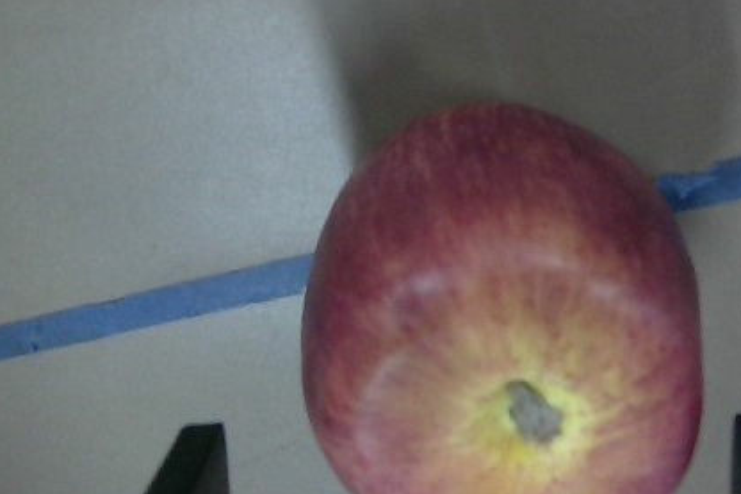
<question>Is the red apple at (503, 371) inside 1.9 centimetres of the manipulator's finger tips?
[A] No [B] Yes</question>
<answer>A</answer>
